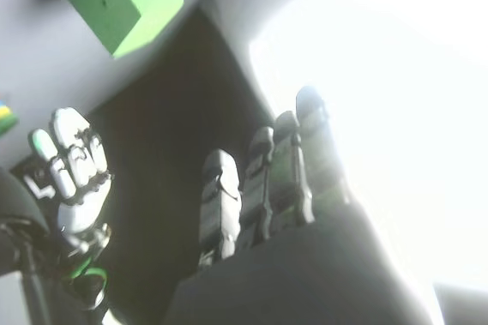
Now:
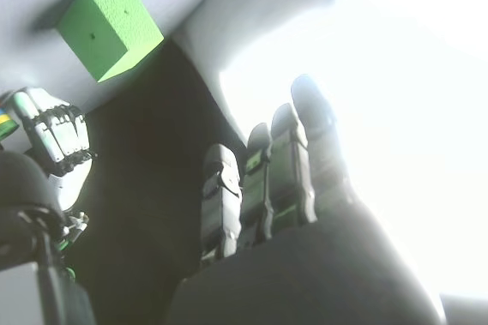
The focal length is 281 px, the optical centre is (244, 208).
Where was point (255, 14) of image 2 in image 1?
out of view
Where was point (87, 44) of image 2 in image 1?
[97, 11]
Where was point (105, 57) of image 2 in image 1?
[117, 26]
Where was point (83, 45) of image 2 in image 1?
[94, 13]
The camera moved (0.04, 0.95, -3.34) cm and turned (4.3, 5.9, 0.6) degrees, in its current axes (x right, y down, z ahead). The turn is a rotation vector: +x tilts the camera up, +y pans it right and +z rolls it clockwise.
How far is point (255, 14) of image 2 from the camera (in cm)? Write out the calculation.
Same point in image 1: out of view, so can't triangulate
Depth ≈ 46.2 cm
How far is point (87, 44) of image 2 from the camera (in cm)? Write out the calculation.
Same point in image 1: (97, 11)
Lens distortion: small
Without the rotation = (97, 11) rotated by (-4.3, -5.9, -0.6) degrees = (64, 32)
Shift in x = 64 - 87 = -23 px
Pixels from centre = 64 - 244 = -180 px
Depth = (focal length · move right - pixels from centre · move ahead) / shift = (281 · 0.04 - (-180) · (-3.34)) / (-23) = (11.24 - 601.2) / (-23) = -589.96 / (-23) = 25.7 cm
